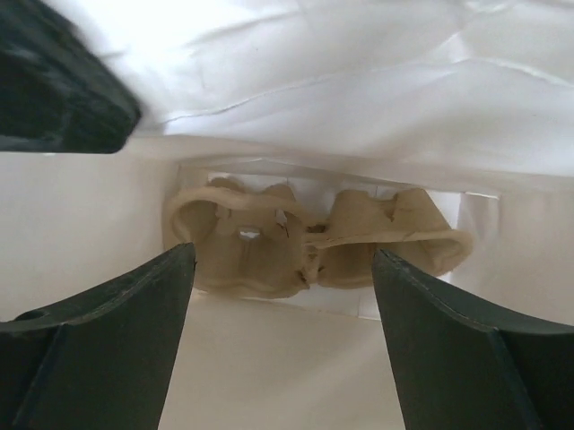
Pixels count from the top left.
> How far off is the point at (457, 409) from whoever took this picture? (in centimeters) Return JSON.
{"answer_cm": 7.8}
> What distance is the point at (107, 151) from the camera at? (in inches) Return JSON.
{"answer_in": 2.7}
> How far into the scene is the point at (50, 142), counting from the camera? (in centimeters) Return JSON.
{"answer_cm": 6.2}
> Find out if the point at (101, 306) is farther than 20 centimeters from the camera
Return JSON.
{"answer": false}
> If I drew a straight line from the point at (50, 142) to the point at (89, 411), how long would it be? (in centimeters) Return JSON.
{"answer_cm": 5.7}
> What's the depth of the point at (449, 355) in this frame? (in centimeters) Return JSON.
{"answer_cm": 8.0}
